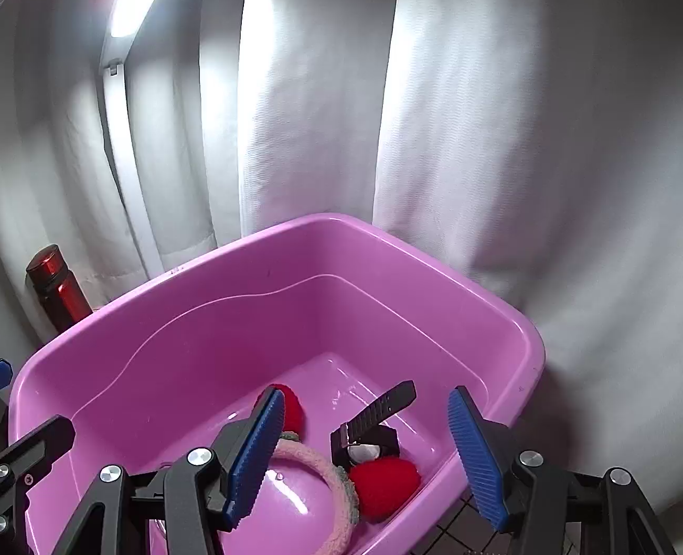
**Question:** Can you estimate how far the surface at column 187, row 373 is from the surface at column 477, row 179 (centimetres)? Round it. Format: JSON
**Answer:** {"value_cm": 30}

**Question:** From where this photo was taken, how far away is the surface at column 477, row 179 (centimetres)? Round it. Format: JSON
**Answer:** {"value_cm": 20}

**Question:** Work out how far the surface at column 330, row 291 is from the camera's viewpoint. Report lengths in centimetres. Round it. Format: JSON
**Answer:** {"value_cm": 35}

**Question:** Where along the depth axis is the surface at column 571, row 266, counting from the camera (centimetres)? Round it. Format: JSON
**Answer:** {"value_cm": 21}

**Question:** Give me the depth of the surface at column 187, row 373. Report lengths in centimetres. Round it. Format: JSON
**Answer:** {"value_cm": 28}

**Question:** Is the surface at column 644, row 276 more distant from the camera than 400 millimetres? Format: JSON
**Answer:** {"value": false}

